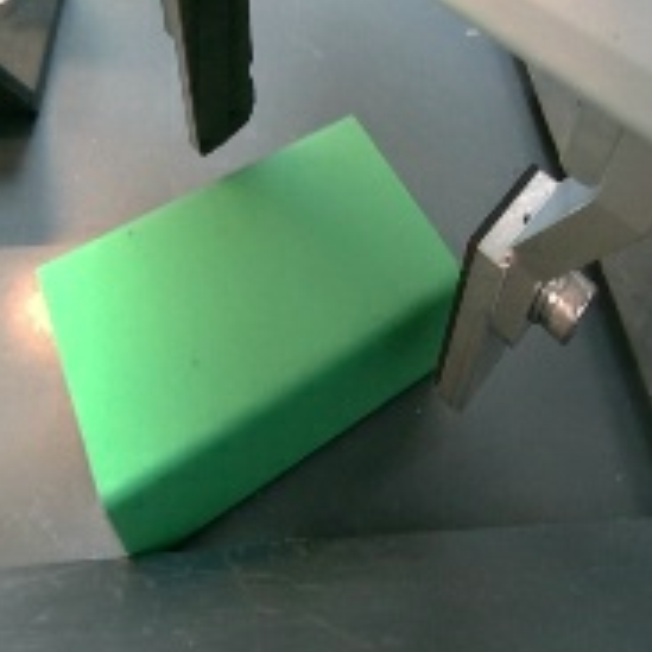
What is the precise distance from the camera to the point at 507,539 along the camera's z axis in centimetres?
14.0

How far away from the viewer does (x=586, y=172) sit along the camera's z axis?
0.322 ft

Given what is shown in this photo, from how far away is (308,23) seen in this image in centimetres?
26.0

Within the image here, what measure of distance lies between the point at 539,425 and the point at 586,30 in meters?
0.122

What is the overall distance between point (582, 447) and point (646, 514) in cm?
2.1

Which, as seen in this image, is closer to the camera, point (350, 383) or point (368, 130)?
point (350, 383)

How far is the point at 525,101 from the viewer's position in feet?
0.794

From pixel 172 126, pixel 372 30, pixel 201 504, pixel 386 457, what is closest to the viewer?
pixel 201 504

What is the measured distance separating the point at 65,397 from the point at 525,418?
5.57 inches

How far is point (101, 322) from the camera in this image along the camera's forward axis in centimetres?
13.7

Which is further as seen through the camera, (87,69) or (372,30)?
(372,30)

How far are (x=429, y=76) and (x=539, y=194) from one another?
14.7cm

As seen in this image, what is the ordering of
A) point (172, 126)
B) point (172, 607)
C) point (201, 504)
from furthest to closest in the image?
1. point (172, 126)
2. point (201, 504)
3. point (172, 607)

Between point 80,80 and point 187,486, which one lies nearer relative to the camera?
point 187,486

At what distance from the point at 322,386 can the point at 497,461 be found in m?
0.061

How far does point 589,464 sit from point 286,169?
112mm

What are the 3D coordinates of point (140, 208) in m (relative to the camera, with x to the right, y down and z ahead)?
(-0.069, -0.033, 0.203)

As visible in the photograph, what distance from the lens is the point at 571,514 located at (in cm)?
16.0

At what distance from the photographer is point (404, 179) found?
0.217 metres

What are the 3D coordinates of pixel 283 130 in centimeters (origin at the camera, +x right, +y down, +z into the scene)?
(-1.7, -6.0, 22.6)

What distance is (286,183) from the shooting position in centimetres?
16.2

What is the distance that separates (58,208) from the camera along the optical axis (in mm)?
201

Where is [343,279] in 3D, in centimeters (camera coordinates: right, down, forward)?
(0.5, -0.9, 14.8)
